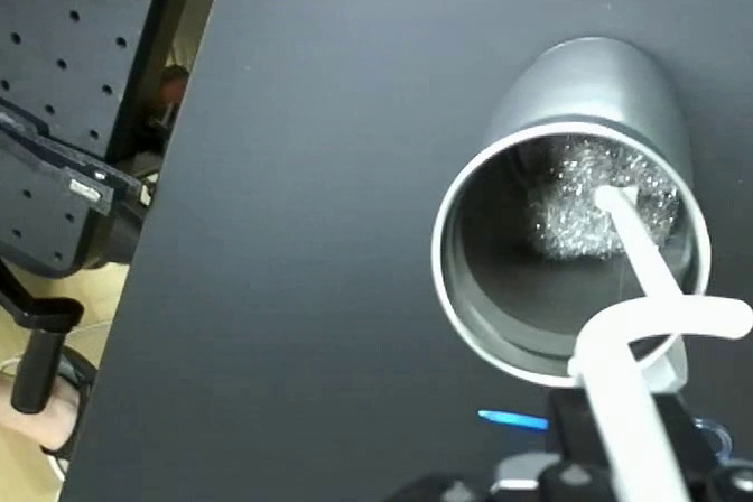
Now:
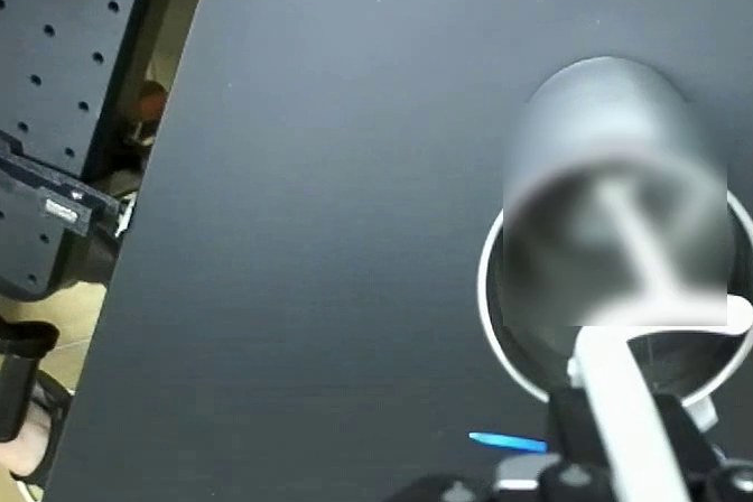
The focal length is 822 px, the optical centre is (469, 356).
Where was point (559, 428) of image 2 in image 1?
on the gripper
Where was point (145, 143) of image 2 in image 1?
[166, 127]
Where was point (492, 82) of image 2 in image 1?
[502, 68]
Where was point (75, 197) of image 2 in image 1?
[98, 177]
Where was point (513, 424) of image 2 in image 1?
[517, 405]
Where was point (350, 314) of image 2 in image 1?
[362, 295]
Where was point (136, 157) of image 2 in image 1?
[158, 140]
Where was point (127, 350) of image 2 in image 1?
[148, 327]
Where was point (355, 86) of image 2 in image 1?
[369, 72]
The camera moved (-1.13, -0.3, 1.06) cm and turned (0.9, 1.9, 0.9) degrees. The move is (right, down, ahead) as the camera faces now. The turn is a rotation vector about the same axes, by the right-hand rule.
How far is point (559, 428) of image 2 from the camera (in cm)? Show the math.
Same point in image 1: it moves with the camera, so can't triangulate
Estimated depth ≈ 15.1 cm
